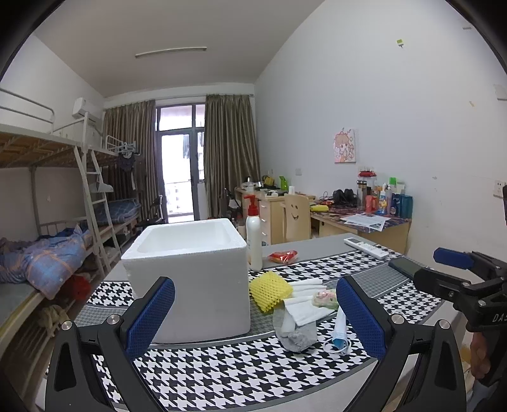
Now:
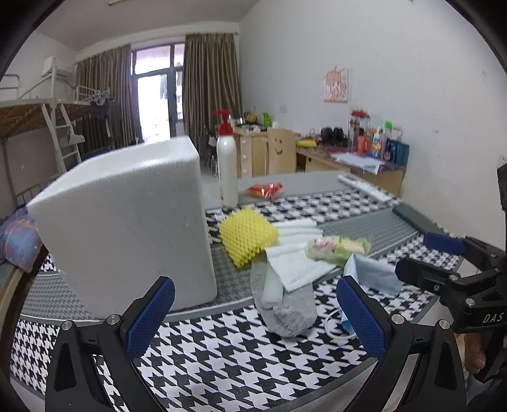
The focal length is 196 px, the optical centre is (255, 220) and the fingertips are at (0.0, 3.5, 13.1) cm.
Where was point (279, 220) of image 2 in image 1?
[293, 279]
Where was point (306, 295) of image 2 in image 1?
[311, 328]
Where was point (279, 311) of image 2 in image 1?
[291, 335]
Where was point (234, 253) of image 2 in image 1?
[261, 302]
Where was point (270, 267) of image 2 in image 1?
[286, 311]
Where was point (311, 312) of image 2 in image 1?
[313, 337]
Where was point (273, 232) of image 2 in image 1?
[289, 288]
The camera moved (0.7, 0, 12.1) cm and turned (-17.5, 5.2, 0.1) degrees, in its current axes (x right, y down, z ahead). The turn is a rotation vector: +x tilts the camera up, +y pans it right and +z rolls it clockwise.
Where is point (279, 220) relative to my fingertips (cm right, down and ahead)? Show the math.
Same point in image 1: (293, 279)
Lens distortion: small
With the camera's turn undone = (293, 279) rotated by (17.5, -5.2, -0.1) degrees = (274, 217)
Disparity in x = 274 - 279 = -5 px, too small to triangulate
Estimated depth: about 36.7 cm
Right of the camera: about 4.5 cm
Down from the camera: about -0.2 cm
From the fingertips = (right, down, depth) - fingertips = (4.5, -0.2, 36.7) - (0.0, 3.5, 13.1) = (4.5, -3.7, 23.6) cm
If I closed now, would that point be between the fingertips? no
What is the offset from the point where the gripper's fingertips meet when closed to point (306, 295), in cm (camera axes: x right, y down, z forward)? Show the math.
Same point in image 1: (311, 328)
Lens distortion: too large to triangulate
Estimated depth: about 20.2 cm
Right of the camera: about 5.7 cm
Down from the camera: about 8.3 cm
From the fingertips = (right, down, depth) - fingertips = (5.7, 8.3, 20.2) - (0.0, 3.5, 13.1) = (5.7, 4.8, 7.1) cm
If I closed now, would that point be between the fingertips? no
